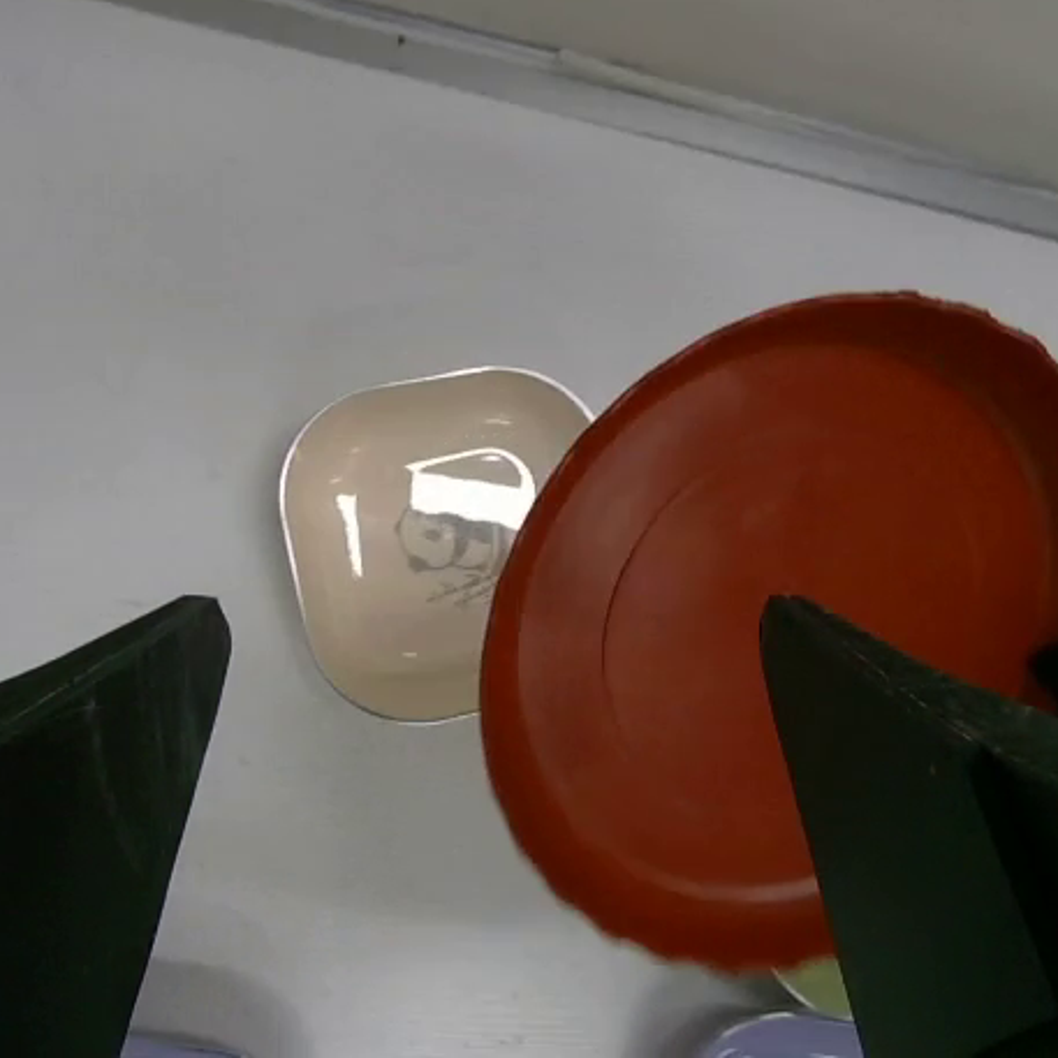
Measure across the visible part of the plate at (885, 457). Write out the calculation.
Real span ≈ 16.7 cm
Edges: (541, 869), (1036, 343)
Span in the image = √((1036 - 541)² + (869 - 343)²) = 722 px
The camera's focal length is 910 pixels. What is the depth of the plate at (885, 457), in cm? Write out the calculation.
Depth = focal length · real span / span in the image = 910 · 16.7 / 722 = 21.0 cm
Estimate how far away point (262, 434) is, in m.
0.41
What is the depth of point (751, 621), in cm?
22.3
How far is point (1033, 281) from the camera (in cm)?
50.7
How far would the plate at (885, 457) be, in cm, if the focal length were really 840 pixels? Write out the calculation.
Depth = focal length · real span / span in the image = 840 · 16.7 / 722 = 19.4 cm
